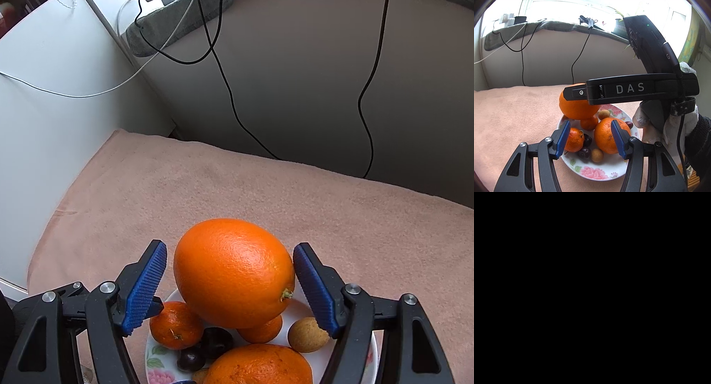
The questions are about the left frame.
the pink towel at (297, 195) camera distance: 0.209m
nearest to cam (pixel (66, 223)|the large orange at (233, 272)): the large orange at (233, 272)
the plate at (155, 363) depth value: 0.133m
pixel (219, 84) z-depth: 0.354m
depth gap pixel (236, 122) vs pixel (292, 111): 0.103m
